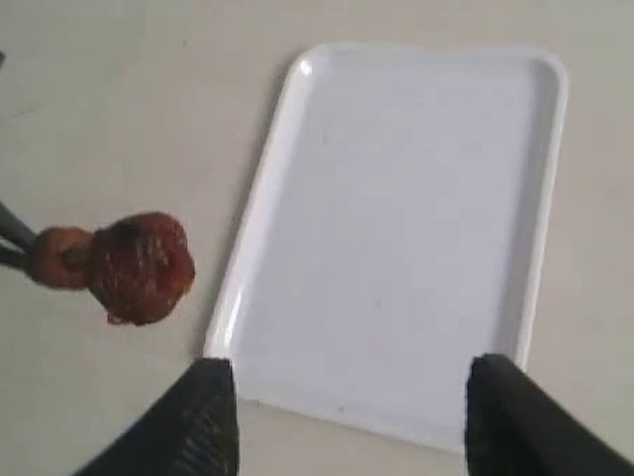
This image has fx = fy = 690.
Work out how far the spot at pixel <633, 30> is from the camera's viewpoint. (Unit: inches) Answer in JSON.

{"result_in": 17.2}

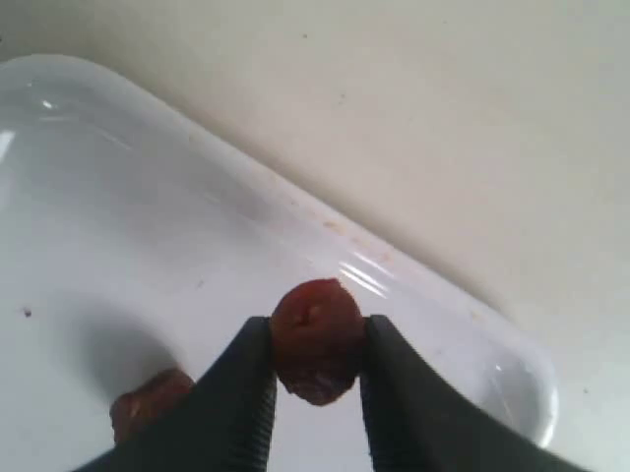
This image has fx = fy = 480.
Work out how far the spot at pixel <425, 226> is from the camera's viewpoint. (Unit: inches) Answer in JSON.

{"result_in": 5.7}

